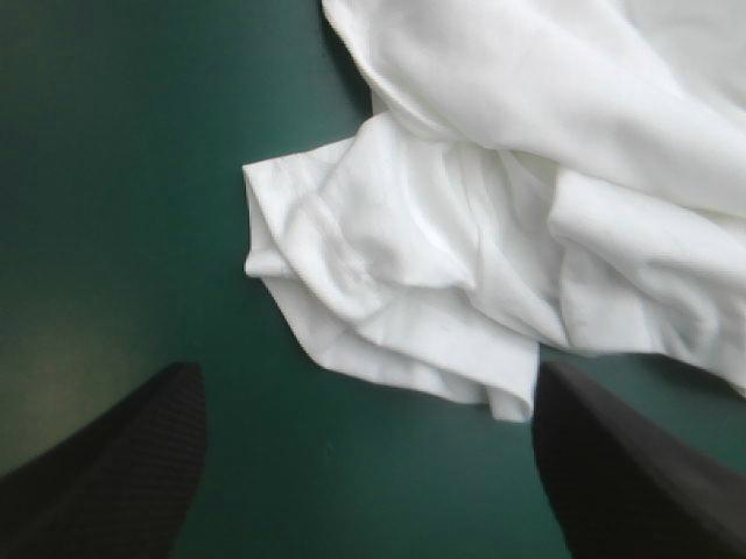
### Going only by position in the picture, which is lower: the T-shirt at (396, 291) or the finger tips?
The finger tips are lower in the picture.

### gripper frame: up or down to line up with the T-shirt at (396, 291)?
You'd move down.

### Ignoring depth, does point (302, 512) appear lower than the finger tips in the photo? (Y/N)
Y.

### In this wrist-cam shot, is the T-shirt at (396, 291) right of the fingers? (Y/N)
Y.

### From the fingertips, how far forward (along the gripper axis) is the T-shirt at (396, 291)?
0.116 m or so.

